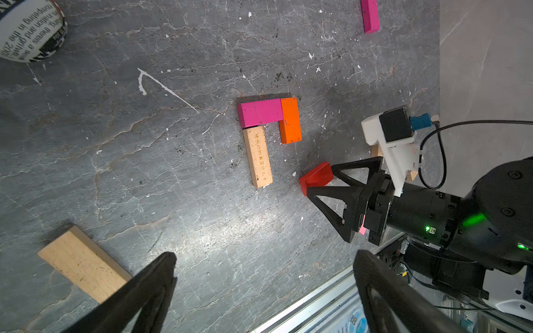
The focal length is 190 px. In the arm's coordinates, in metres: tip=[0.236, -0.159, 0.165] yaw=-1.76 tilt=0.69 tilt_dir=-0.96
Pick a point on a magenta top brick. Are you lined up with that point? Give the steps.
Magenta top brick: pixel (259, 112)
Where the gripper would land if it went straight down: (203, 204)
Error right in the picture: about 0.068 m
Error up in the picture: about 0.108 m
Picture right, in the arm's axes = (cos(yaw), sin(yaw)) = (cos(-1.76), sin(-1.76)) = (-0.188, -0.982)
Picture up, in the arm's axes = (-sin(yaw), cos(yaw)) = (0.982, -0.188)
Move = error right * picture right + error up * picture up = 0.068 * (-0.188, -0.982) + 0.108 * (0.982, -0.188) = (0.093, -0.087) m
New position = tip + move = (0.236, -0.159) + (0.093, -0.087) = (0.329, -0.246) m
Length of the move = sqrt(0.093^2 + (-0.087)^2) = 0.127 m
Lined up (within 0.02 m)? 0.127 >= 0.02, so no
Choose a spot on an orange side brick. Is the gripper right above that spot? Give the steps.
Orange side brick: pixel (289, 125)
Where the gripper would land if it went straight down: (203, 204)
Error right in the picture: about 0.117 m
Error up in the picture: about 0.097 m
Picture right, in the arm's axes = (cos(yaw), sin(yaw)) = (cos(-1.76), sin(-1.76)) = (-0.188, -0.982)
Picture up, in the arm's axes = (-sin(yaw), cos(yaw)) = (0.982, -0.188)
Move = error right * picture right + error up * picture up = 0.117 * (-0.188, -0.982) + 0.097 * (0.982, -0.188) = (0.073, -0.133) m
New position = tip + move = (0.236, -0.159) + (0.073, -0.133) = (0.309, -0.292) m
Length of the move = sqrt(0.073^2 + (-0.133)^2) = 0.152 m
Lined up (within 0.02 m)? 0.152 >= 0.02, so no
